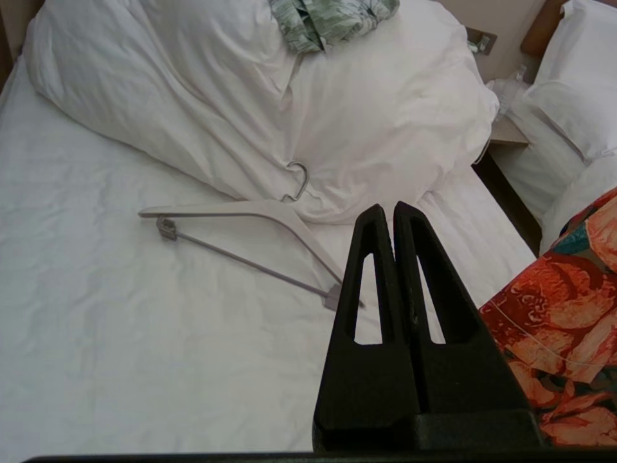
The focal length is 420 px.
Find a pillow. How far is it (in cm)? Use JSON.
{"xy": [231, 103], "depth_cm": 78.5}
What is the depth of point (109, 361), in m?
0.576
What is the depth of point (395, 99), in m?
0.861
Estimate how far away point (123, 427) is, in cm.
52.5
